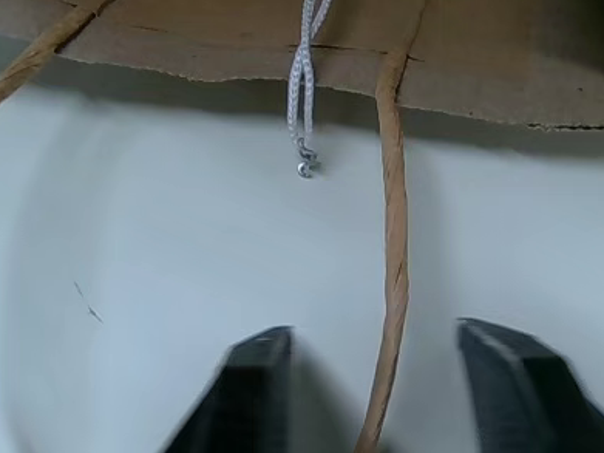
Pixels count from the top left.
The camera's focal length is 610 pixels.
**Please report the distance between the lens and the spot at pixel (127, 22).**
Roughly 13.5 cm.

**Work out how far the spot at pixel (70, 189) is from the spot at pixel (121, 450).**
roughly 5.8 cm

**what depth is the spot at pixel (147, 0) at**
Somewhere near 13.8 cm.

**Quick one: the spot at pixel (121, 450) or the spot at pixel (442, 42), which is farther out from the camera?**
It's the spot at pixel (442, 42).

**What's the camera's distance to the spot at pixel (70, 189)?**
It's roughly 13.1 cm from the lens.

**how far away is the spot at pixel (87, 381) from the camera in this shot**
It's about 10.7 cm away.

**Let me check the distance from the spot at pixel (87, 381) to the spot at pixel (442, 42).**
It's about 9.4 cm.

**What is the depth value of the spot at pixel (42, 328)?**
About 11.4 cm.

